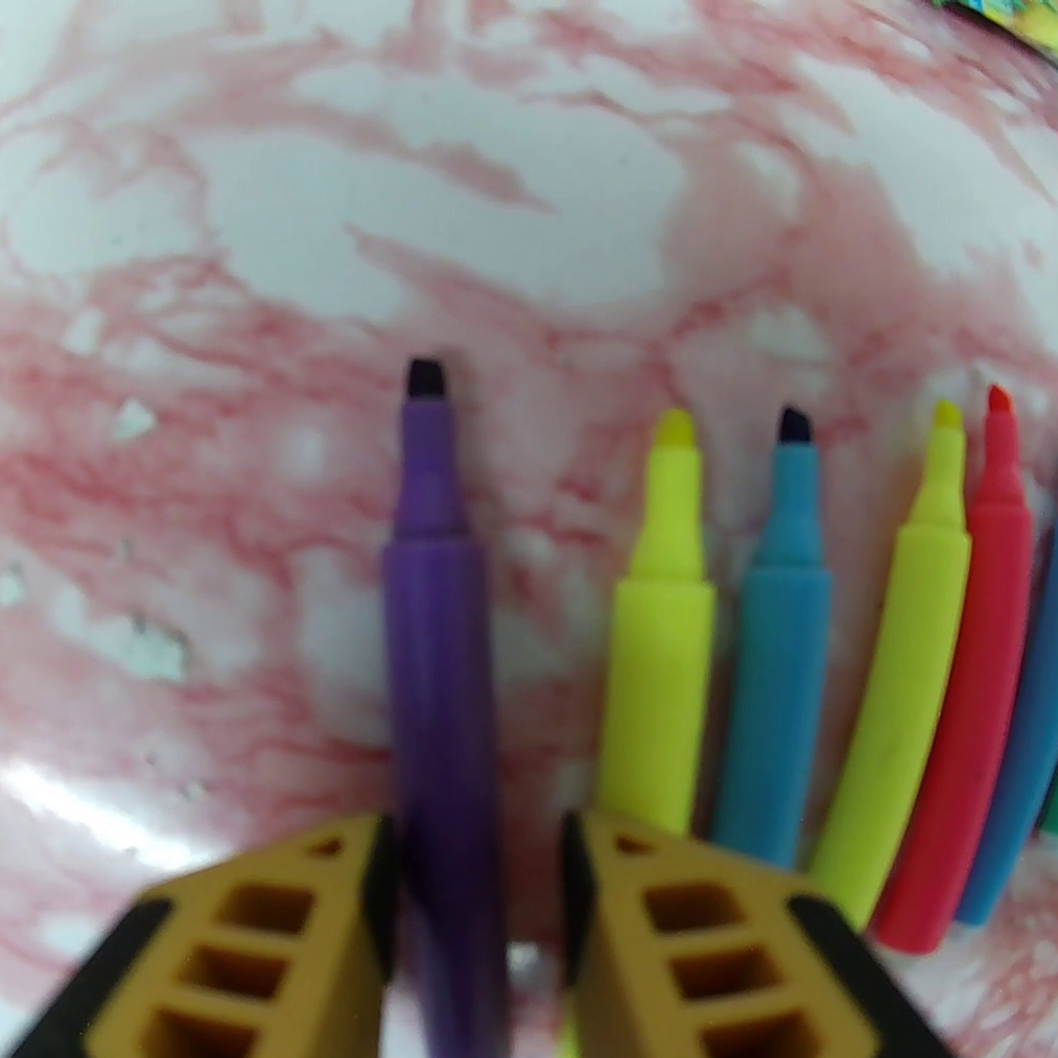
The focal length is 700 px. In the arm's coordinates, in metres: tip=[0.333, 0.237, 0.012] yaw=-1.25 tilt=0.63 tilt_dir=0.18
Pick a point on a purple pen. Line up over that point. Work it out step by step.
Purple pen: at (439, 669)
Going straight down, the gripper lands at: (495, 851)
Offset right in the image ≈ -0.008 m
Offset up in the image ≈ 0.027 m
Image right, in the arm's axes = (cos(yaw), sin(yaw)) = (cos(-1.25), sin(-1.25)) = (0.315, -0.949)
Image up, in the arm's axes = (-sin(yaw), cos(yaw)) = (0.949, 0.315)
Move = offset right * image right + offset up * image up = -0.008 * (0.315, -0.949) + 0.027 * (0.949, 0.315) = (0.023, 0.016) m
Goal = tip + move = (0.333, 0.237) + (0.023, 0.016) = (0.356, 0.253) m
Length of the move = sqrt(0.023^2 + 0.016^2) = 0.028 m
Lined up to begin with (within 0.02 m)? 0.028 >= 0.02, so no
